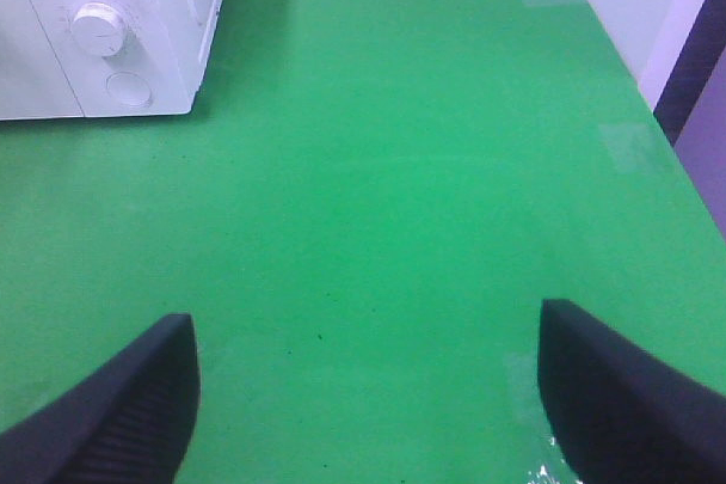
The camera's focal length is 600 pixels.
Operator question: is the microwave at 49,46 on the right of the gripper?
no
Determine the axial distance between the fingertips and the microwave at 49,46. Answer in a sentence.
The forward distance from the fingertips along the tool axis to the microwave at 49,46 is 38.2 cm.
